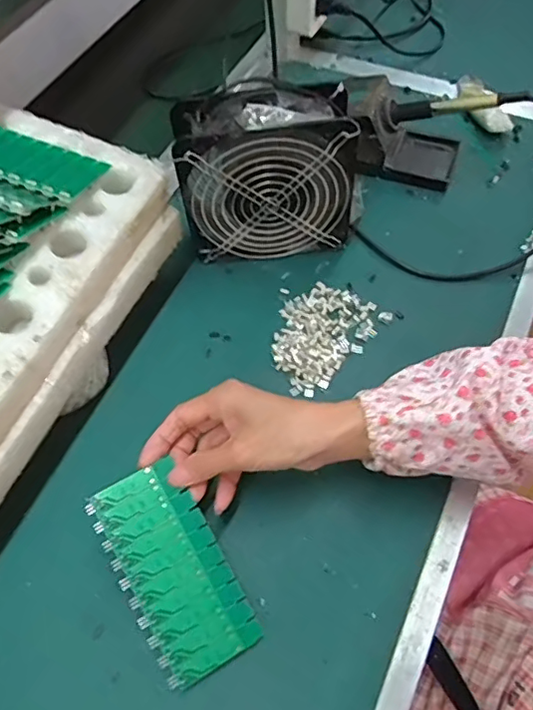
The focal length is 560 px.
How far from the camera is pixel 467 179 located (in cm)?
59.4

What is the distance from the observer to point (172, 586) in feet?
1.243

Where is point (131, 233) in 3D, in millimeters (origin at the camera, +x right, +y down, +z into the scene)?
(-105, -94, 430)

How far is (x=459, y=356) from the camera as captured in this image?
39.6cm

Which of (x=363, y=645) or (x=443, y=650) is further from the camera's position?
(x=443, y=650)

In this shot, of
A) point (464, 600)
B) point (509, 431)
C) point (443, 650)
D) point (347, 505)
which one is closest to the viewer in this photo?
point (509, 431)

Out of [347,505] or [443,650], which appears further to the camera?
[443,650]

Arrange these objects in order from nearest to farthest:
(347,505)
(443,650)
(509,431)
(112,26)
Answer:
1. (509,431)
2. (347,505)
3. (443,650)
4. (112,26)

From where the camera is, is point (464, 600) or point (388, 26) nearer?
point (464, 600)

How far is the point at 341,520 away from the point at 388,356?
152 mm

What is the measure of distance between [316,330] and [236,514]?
176 mm

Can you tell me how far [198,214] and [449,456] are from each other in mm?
295

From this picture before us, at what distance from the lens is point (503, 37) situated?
0.912m

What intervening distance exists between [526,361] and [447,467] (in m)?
0.092

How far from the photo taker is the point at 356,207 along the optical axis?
52.3 cm

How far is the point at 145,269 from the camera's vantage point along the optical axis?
0.459m

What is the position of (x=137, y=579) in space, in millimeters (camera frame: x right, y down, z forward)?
(-87, 153, 379)

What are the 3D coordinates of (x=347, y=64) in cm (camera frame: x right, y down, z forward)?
(10.4, -37.3, 71.1)

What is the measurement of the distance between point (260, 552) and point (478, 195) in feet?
1.408

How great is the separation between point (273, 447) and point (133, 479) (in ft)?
0.347

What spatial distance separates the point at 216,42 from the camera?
659 mm

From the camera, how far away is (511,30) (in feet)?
2.942

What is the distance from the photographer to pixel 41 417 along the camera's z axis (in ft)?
1.312
